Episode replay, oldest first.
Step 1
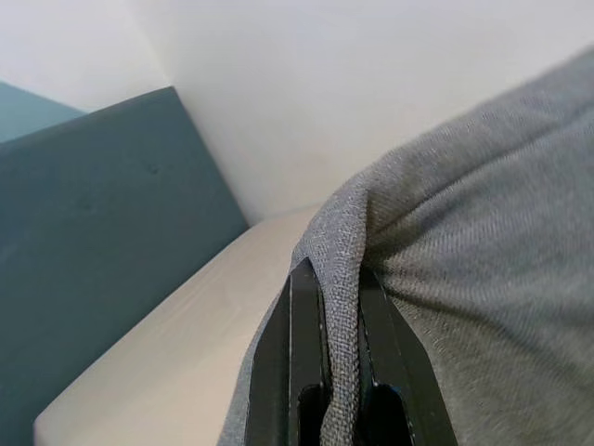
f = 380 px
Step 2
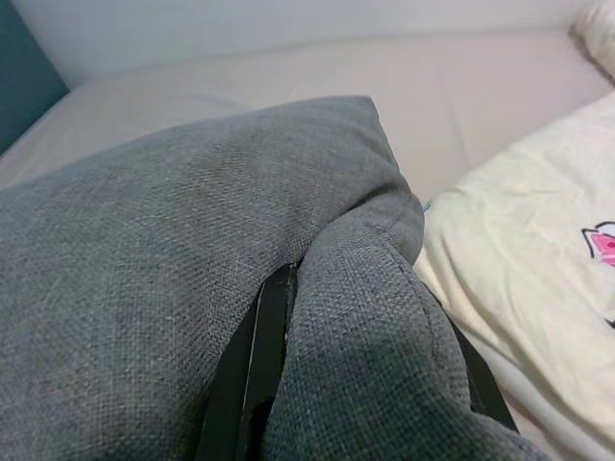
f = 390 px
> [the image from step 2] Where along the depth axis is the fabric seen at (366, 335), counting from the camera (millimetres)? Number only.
65
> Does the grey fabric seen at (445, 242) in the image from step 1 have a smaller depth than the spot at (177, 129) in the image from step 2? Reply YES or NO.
YES
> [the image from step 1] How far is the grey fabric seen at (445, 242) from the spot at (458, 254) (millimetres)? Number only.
5
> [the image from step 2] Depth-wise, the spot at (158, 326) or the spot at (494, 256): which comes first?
spot at (158, 326)
